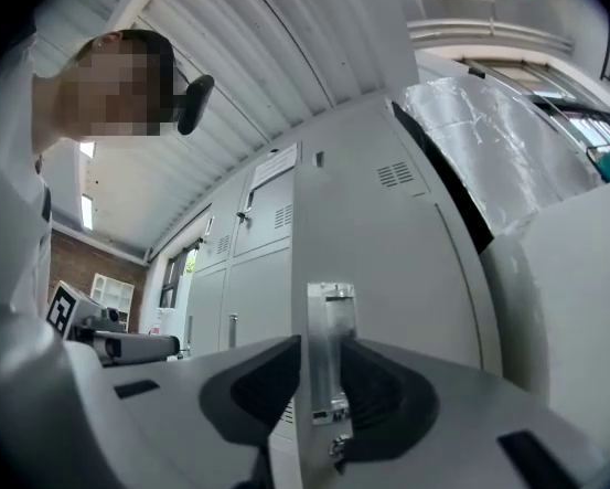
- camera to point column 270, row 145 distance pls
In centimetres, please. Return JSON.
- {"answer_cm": 158.5}
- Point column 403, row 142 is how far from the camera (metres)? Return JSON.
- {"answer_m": 0.339}
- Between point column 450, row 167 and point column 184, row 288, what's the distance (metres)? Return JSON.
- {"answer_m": 3.280}
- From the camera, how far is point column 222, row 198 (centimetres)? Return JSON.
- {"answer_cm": 78.6}
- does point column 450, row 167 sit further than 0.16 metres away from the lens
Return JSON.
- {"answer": true}
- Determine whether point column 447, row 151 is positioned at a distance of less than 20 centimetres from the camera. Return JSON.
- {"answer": false}
